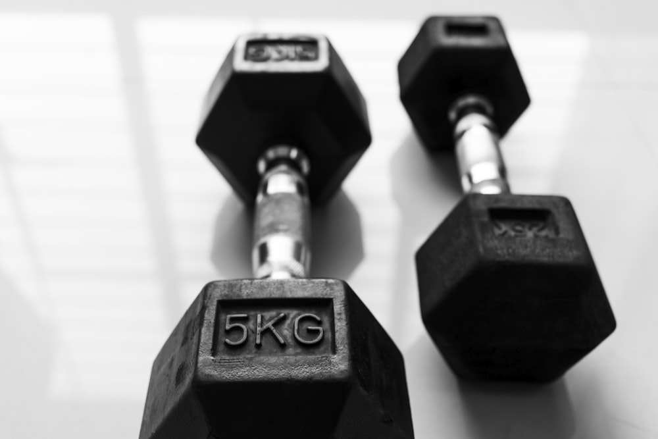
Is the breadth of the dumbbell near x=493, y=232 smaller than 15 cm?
Yes
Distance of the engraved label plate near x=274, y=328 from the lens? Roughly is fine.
The engraved label plate near x=274, y=328 is at a depth of 44 cm.
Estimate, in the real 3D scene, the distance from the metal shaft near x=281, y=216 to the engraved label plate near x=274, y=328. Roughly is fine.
The vector from the metal shaft near x=281, y=216 to the engraved label plate near x=274, y=328 has a length of 10 cm.
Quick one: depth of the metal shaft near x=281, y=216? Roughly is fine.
From the lens, the metal shaft near x=281, y=216 is about 53 cm away.
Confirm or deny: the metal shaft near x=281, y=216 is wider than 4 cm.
No
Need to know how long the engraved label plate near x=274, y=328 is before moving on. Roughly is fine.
From one end to the other, the engraved label plate near x=274, y=328 is roughly 5 cm.
